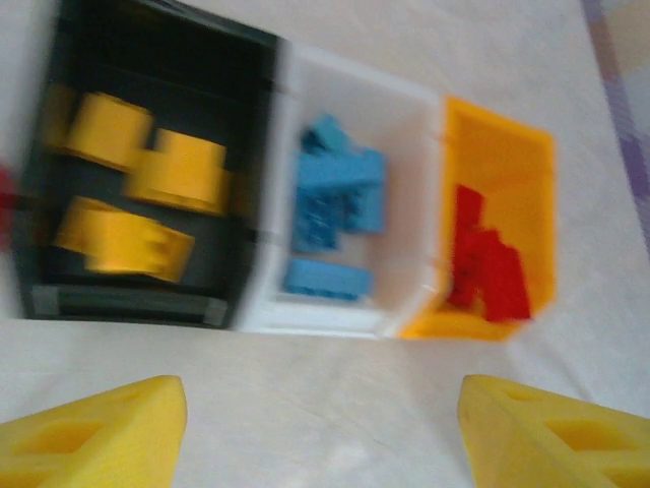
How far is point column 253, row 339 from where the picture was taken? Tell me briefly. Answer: Point column 253, row 339 sits 29.3cm from the camera.
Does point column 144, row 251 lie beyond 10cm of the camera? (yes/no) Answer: Yes
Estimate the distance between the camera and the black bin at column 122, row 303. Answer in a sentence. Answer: The black bin at column 122, row 303 appears at a camera distance of 22.5cm.
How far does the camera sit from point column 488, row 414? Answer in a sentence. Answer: The photo places point column 488, row 414 at a depth of 7.9cm.
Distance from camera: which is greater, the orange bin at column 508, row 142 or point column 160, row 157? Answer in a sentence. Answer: Checking the orange bin at column 508, row 142 against point column 160, row 157, the farther from the camera turns out to be the orange bin at column 508, row 142.
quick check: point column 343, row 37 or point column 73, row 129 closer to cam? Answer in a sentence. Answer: Of point column 343, row 37 and point column 73, row 129, the camera is closer to point column 73, row 129.
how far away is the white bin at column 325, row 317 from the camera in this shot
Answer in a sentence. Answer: Looking through the camera, the white bin at column 325, row 317 is about 27.3cm away.
